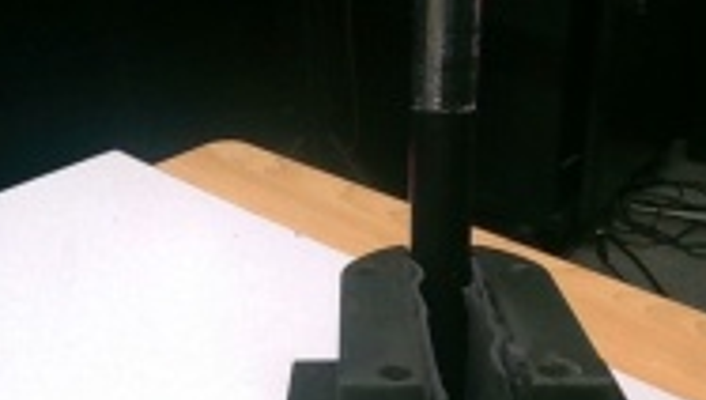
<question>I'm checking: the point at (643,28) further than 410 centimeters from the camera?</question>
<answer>no</answer>
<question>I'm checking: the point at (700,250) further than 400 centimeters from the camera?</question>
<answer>no</answer>
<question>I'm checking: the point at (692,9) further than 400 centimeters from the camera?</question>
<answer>no</answer>
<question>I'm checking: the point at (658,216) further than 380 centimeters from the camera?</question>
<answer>no</answer>
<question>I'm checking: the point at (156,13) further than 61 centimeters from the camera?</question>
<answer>yes</answer>
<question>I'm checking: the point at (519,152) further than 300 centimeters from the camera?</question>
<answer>no</answer>
